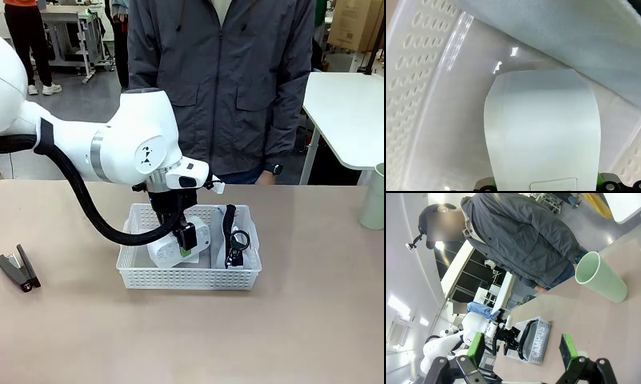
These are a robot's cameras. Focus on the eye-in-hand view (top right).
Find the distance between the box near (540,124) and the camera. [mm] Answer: approximately 80 mm
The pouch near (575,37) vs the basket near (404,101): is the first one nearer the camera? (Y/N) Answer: Y
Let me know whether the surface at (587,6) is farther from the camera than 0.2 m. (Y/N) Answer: N
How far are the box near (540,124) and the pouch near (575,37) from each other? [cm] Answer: approximately 5.3 cm
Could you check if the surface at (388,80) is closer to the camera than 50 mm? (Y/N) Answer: N
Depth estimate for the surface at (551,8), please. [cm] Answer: approximately 9.5 cm
